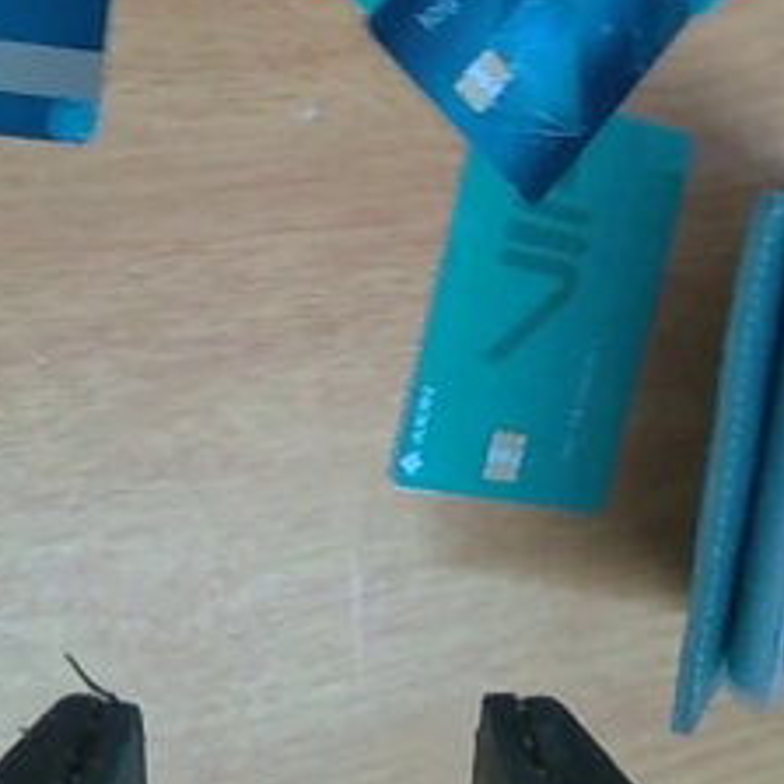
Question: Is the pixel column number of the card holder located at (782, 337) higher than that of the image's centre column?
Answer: yes

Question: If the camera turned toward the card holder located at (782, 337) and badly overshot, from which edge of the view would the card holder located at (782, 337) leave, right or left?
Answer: left

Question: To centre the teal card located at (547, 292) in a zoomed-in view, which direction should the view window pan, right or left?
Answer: right

